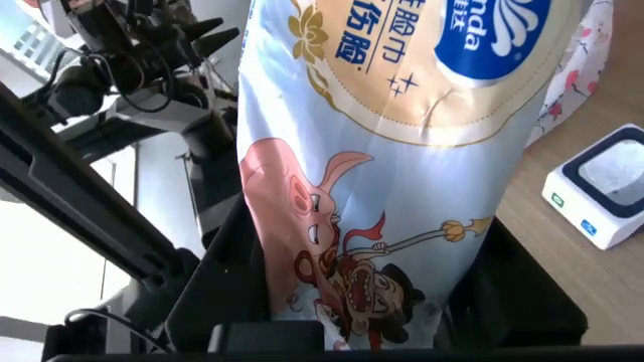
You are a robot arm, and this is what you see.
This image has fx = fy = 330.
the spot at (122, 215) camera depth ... 30 cm
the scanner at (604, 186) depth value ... 37 cm
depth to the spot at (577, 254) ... 39 cm
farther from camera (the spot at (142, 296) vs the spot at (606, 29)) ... the spot at (606, 29)
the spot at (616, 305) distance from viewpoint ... 35 cm
